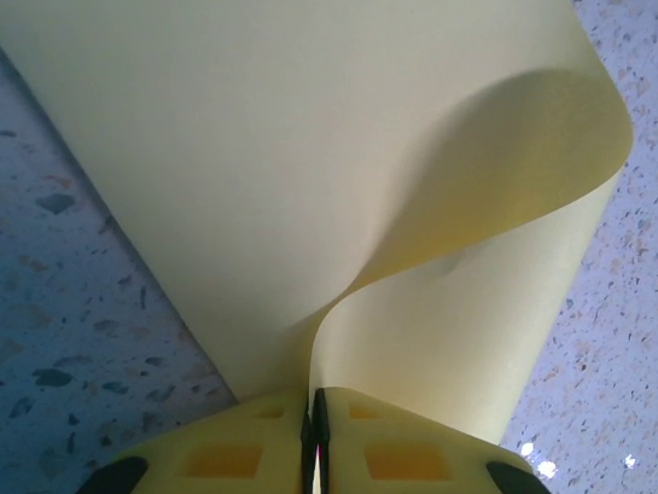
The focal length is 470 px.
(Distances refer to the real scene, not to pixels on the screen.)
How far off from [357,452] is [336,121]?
0.052m

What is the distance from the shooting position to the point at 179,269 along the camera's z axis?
0.241 ft

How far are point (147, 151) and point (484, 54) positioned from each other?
0.067 m

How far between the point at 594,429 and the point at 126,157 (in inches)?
6.44

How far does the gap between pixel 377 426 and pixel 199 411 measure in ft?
0.105

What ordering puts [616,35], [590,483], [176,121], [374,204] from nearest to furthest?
[176,121], [374,204], [616,35], [590,483]

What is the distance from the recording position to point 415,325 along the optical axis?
0.101m

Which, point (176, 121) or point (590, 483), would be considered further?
point (590, 483)

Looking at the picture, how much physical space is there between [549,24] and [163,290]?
0.093 meters

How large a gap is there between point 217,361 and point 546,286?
0.085 metres

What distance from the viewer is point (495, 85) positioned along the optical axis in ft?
0.314

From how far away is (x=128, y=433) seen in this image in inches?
3.03

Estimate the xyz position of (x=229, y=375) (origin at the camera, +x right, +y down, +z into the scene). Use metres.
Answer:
(-0.018, 0.023, 0.083)

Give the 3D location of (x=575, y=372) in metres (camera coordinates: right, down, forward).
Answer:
(0.072, 0.037, 0.141)

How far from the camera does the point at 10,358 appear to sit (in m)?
0.065

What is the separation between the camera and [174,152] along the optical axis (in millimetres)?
68

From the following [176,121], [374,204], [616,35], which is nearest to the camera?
[176,121]

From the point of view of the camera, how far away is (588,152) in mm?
116

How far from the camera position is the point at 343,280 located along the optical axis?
0.294ft

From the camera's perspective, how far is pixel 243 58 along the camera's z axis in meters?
0.070

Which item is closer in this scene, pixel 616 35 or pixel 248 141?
pixel 248 141

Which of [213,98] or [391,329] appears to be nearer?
[213,98]

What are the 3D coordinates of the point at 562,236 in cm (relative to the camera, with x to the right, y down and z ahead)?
(5.8, -0.3, 11.9)
